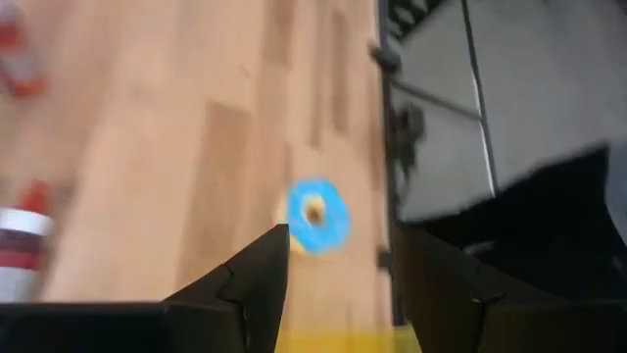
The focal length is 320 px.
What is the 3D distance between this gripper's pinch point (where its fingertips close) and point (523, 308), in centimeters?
6.3

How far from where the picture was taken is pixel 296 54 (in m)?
0.41

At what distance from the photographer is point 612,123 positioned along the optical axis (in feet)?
10.23

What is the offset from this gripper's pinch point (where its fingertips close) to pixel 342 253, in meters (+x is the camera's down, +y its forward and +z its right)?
(0.064, 0.248, 0.020)

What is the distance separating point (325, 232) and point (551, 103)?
315.1 centimetres

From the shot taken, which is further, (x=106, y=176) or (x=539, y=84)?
(x=539, y=84)

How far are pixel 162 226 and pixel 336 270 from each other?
18.2 centimetres

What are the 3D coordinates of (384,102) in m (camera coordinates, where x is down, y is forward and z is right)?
(-0.113, 0.464, 0.101)

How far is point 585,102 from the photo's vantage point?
2976 mm

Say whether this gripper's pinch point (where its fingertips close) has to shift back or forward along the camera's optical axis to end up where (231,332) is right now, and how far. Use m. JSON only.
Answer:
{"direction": "back", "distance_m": 0.057}

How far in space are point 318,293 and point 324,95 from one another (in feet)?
0.80

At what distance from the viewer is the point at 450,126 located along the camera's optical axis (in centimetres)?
194.8

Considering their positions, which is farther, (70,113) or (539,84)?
(539,84)

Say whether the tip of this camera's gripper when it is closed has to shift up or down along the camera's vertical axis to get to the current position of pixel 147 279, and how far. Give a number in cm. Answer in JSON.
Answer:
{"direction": "down", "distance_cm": 6.5}

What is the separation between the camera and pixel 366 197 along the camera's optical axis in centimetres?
39.6

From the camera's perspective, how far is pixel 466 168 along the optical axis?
1.90 meters

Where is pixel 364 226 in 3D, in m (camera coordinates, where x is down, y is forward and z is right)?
(0.057, 0.382, 0.059)

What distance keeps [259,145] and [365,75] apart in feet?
0.70

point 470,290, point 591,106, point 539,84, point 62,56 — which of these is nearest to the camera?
point 470,290

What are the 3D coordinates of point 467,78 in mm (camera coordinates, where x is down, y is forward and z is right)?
(-709, 2216, 1070)

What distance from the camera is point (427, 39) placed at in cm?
213.9

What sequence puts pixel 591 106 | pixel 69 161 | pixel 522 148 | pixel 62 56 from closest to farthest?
pixel 69 161, pixel 62 56, pixel 522 148, pixel 591 106

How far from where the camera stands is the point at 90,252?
0.828 feet

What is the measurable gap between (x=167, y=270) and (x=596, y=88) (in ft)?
14.09

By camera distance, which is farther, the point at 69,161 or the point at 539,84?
the point at 539,84

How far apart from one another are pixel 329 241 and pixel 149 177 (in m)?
0.18

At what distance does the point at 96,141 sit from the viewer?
0.28m
